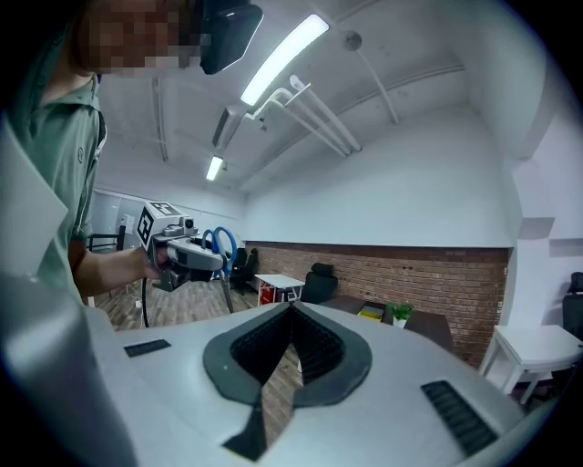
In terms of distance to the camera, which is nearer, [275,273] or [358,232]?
[358,232]

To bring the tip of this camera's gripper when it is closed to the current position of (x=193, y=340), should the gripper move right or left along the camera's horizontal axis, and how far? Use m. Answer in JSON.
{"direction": "left", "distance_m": 0.038}

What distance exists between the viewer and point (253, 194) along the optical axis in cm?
332.6

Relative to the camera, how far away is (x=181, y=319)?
141.8cm

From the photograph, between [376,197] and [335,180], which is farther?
[335,180]

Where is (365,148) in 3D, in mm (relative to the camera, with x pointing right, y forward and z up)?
(754, 1181, 860)

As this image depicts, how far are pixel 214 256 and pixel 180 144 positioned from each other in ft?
11.437

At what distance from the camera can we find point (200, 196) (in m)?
3.319

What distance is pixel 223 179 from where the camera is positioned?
328.7 centimetres

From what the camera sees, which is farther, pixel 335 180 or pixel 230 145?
pixel 230 145

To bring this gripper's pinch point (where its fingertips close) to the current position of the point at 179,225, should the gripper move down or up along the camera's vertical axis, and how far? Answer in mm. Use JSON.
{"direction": "up", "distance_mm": 66}

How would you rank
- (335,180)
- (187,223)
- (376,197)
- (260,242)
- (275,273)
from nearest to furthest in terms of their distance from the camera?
(187,223), (376,197), (335,180), (275,273), (260,242)

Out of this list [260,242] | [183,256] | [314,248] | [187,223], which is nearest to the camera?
[183,256]

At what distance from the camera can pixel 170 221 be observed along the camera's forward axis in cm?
20.8

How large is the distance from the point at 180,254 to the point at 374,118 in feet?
5.773

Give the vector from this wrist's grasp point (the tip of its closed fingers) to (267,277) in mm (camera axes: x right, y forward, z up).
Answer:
(-400, 2109, -701)

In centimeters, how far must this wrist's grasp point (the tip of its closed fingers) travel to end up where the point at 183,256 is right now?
18.1

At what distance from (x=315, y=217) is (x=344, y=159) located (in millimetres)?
784

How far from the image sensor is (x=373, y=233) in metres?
1.173

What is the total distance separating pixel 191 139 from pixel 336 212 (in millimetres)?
3034

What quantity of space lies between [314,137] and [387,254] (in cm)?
160.7

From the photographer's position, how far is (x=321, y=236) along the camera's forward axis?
5.557 feet

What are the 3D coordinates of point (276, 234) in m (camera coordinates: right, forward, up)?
(-0.278, 2.485, -0.043)

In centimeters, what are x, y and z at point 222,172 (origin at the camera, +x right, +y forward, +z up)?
(-168.1, 300.4, 145.2)

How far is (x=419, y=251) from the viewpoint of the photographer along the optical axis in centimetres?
90.4

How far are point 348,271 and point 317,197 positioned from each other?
976 mm

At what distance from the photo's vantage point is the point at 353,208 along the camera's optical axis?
1.327 meters
